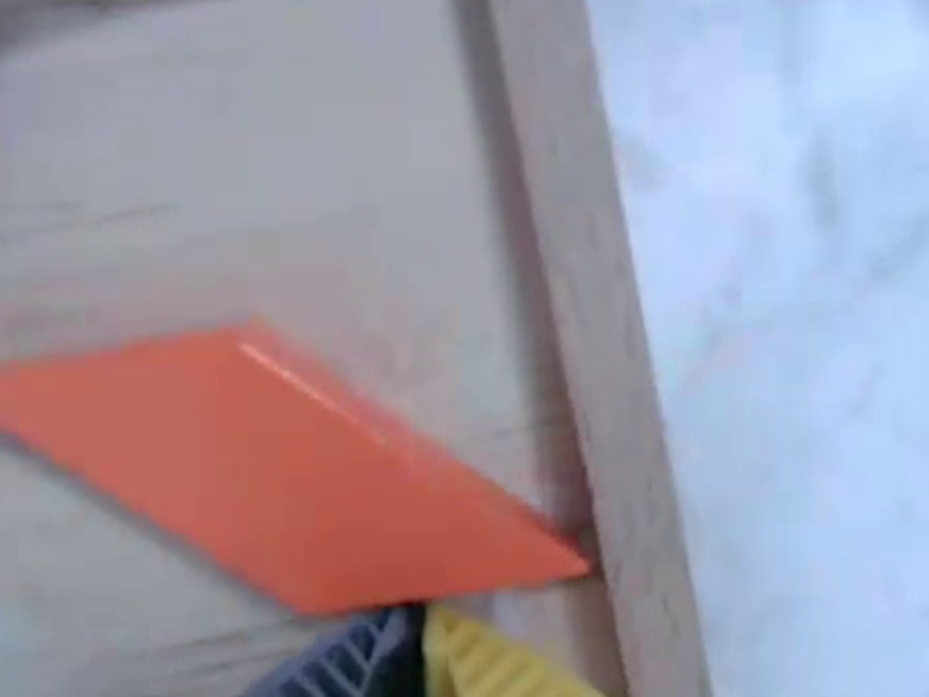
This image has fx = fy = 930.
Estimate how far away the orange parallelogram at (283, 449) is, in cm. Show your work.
Real span ≈ 2.6 cm
Edges: (216, 560), (330, 372)
Apparent span = √((330 − 216)² + (560 − 372)²) = 220 px
Distance = focal length × real span / apparent span = 930 × 2.6 / 220 = 11.0 cm
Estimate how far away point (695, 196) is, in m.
0.11
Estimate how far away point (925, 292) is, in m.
0.11
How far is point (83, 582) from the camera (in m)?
0.12
